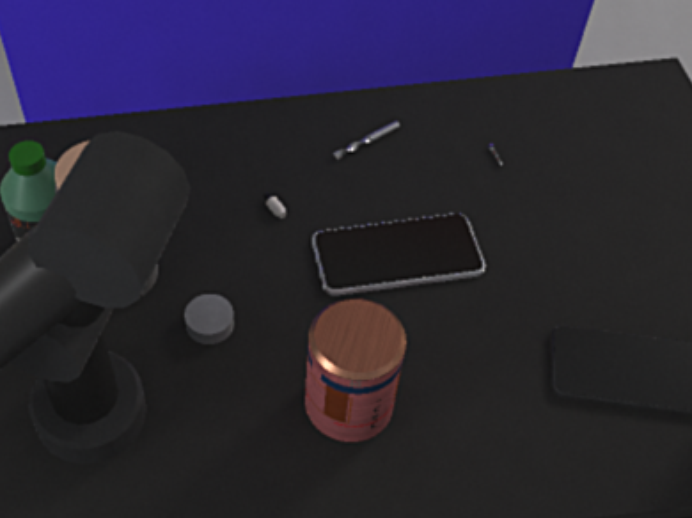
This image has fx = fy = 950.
Question: Which one is farther, camera-wise: the phone located at x=396, y=254 or the can located at x=353, y=369? Reply in plain English.
Answer: In this photo, of the phone located at x=396, y=254 and the can located at x=353, y=369, the more distant one is the phone.

Question: Tell me the distance between the camera and the cap located at x=210, y=318. Reply in plain English.
Answer: In camera coordinates, the cap located at x=210, y=318 has a depth of 0.841 metres.

Question: I'd like the distance from the camera to point x=16, y=227. Reply in plain English.
Answer: In this image, the depth of point x=16, y=227 is roughly 0.831 metres.

Question: Less than 0.7 metres between the lens and point x=458, y=32?
Answer: Nope

Question: Tell me the distance from the viewpoint to point x=669, y=362. Reply in plain English.
Answer: Point x=669, y=362 has a depth from the camera of 0.854 metres.

Question: Distance of point x=217, y=309 from the lens? Reply in plain English.
Answer: The camera depth at point x=217, y=309 is 0.847 metres.

Question: Estimate the distance from the camera to point x=416, y=362. Reply in plain English.
Answer: The camera sees point x=416, y=362 at a depth of 0.847 metres.

Question: Out of point x=116, y=54 and point x=327, y=387, which one is the farther away? Reply in plain English.
Answer: For point x=116, y=54 versus point x=327, y=387, the deeper object is point x=116, y=54.

